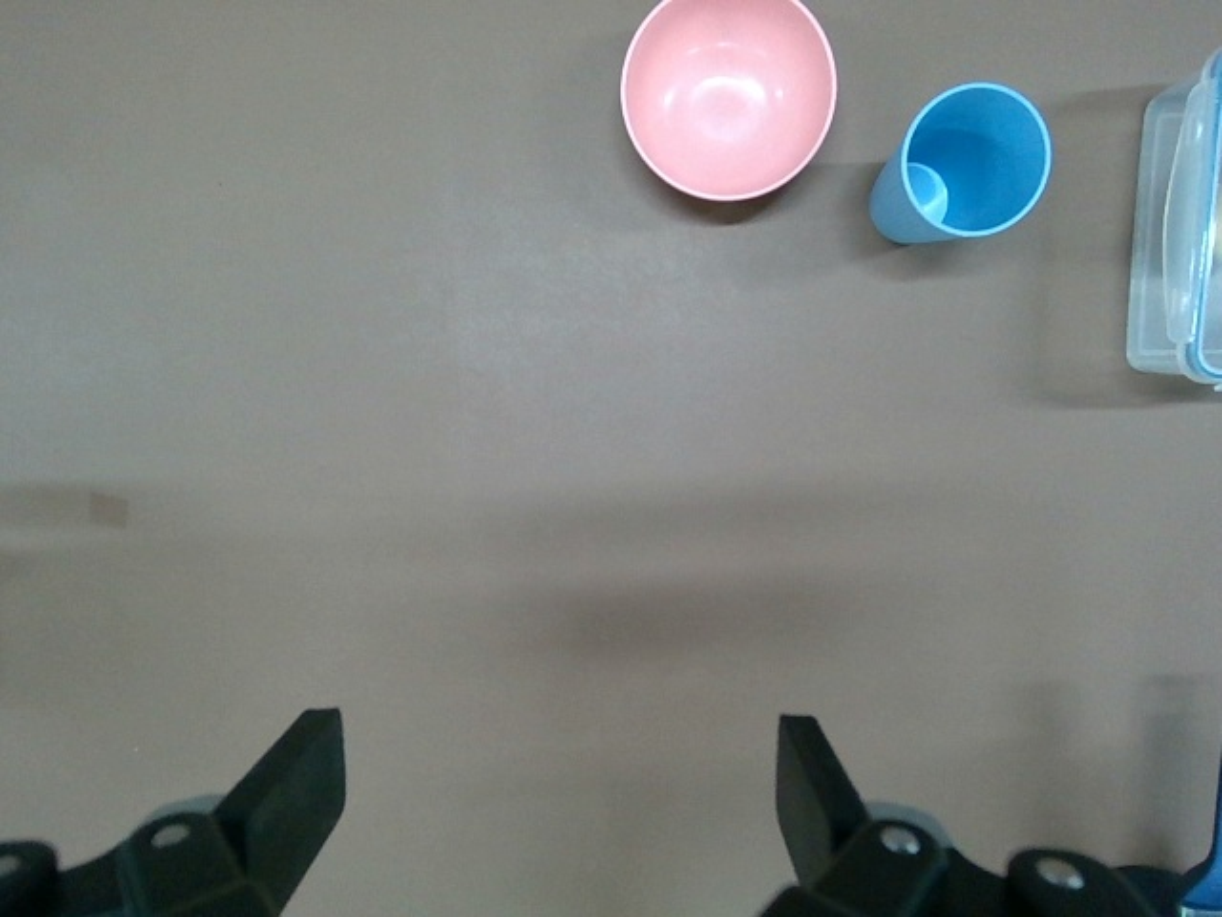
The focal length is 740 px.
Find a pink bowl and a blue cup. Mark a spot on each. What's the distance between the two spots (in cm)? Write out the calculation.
Pink bowl: at (728, 86), depth ≈ 49.7 cm
Blue cup: at (965, 176), depth ≈ 48.5 cm
Gap in the image plane ≈ 16.8 cm
Depth gap = 49.7 - 48.5 = 1.2 cm
Total distance = √(gap in the image plane² + depth gap²) = √(16.8² + 1.2²) = 16.8 cm
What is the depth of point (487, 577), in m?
0.557
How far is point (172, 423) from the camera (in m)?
0.552
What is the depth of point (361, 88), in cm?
51.9
